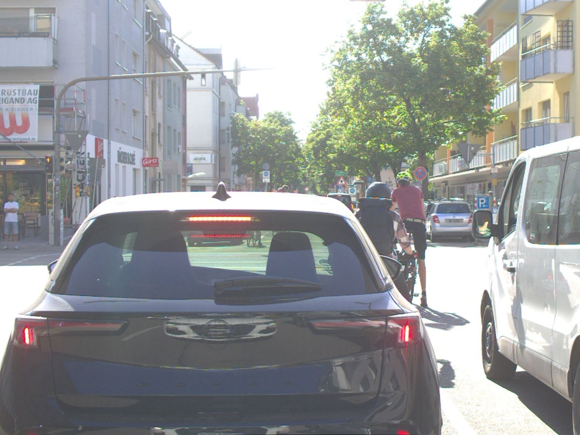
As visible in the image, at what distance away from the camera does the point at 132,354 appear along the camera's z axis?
179 inches

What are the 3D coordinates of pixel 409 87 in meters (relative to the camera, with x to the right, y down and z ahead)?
(5.08, -5.46, 52.67)

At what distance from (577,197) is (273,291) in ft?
11.8

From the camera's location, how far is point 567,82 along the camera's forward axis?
50461 mm

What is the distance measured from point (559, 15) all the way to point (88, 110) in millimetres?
19837

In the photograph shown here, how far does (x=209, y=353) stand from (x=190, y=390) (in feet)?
0.50

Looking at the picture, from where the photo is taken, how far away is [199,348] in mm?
4570

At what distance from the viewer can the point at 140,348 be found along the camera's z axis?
14.9ft

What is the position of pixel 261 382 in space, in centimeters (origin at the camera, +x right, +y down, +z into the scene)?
(-10, 59, 450)

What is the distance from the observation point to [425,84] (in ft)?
171

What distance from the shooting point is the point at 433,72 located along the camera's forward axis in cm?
5225

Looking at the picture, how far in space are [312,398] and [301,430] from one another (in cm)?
12

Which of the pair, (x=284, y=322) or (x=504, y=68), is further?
(x=504, y=68)

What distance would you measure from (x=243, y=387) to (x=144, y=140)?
55.6 m

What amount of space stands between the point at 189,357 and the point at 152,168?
58.4 m

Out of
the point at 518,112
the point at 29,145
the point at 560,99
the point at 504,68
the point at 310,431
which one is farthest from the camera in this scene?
the point at 518,112

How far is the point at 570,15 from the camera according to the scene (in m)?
50.1

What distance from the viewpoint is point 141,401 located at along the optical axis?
4.52 m

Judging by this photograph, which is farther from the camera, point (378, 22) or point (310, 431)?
point (378, 22)

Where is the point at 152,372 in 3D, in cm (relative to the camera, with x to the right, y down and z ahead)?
(-50, 56, 448)

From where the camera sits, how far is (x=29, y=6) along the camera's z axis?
4699 centimetres

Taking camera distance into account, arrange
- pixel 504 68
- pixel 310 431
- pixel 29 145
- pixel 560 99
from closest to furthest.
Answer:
pixel 310 431, pixel 29 145, pixel 560 99, pixel 504 68

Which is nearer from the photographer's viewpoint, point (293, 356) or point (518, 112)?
point (293, 356)
